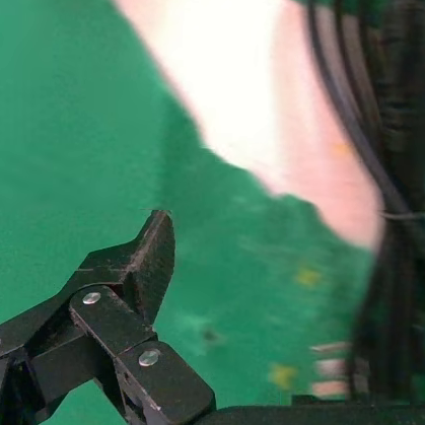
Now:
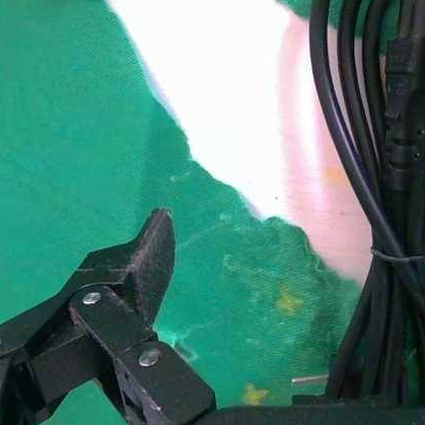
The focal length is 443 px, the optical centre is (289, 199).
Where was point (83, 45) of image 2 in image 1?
[95, 46]
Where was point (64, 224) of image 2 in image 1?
[87, 221]
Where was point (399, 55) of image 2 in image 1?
[388, 23]
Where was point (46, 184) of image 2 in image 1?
[68, 183]
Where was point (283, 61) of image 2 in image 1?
[282, 42]
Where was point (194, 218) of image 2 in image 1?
[209, 202]
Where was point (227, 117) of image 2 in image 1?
[234, 101]
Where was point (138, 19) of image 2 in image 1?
[145, 17]
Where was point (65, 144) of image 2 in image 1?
[84, 143]
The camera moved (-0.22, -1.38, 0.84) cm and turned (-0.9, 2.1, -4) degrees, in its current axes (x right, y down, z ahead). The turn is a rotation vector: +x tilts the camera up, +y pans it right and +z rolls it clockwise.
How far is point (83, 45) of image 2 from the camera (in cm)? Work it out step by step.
In image 1: (95, 46)
Lens distortion: small
Corrected for the turn = (95, 46) rotated by (0.9, -2.1, 4) degrees = (86, 21)
Shift in y = 21 - 45 = -24 px
Pixels from centre = 21 - 199 = -178 px
Depth = (focal length * move down - pixels from centre * move ahead) / shift = (443 * (-1.38) - (-178) * 0.84) / (-24) = (-611.34 - (-149.52)) / (-24) = -461.82 / (-24) = 19.2 cm
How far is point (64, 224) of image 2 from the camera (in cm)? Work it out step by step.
In image 1: (87, 221)
Lens distortion: small
Corrected for the turn = (87, 221) rotated by (0.9, -2.1, 4) degrees = (66, 199)
Shift in y = 199 - 224 = -25 px
Pixels from centre = 199 - 199 = 0 px
Depth = (focal length * move down - pixels from centre * move ahead) / shift = (443 * (-1.38) - 0 * 0.84) / (-25) = (-611.34 - 0) / (-25) = -611.34 / (-25) = 24.5 cm
